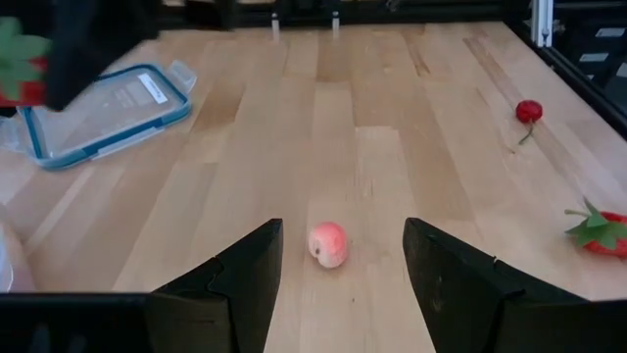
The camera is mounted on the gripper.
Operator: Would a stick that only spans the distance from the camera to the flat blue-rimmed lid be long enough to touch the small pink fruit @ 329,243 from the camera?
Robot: Yes
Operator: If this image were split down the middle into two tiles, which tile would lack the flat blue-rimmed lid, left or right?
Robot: Right
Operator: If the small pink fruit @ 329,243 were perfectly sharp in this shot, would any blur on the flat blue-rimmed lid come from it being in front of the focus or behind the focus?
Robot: Behind the focus
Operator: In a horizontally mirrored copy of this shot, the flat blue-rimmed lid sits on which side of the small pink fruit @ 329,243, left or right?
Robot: Right
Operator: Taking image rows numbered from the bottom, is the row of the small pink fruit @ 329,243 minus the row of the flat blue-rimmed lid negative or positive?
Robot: Negative
